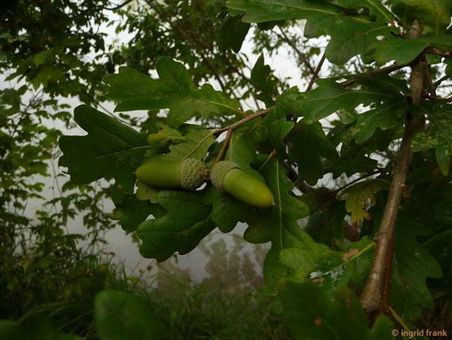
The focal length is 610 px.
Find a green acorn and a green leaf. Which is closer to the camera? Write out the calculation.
Green acorn: at (174, 173), depth ≈ 27.2 cm
Green leaf: at (168, 93), depth ≈ 30.8 cm
Comparison: 27.2 < 30.8
Closer: green acorn
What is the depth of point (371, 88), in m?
0.302
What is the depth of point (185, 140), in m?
0.287
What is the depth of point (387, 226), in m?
0.233
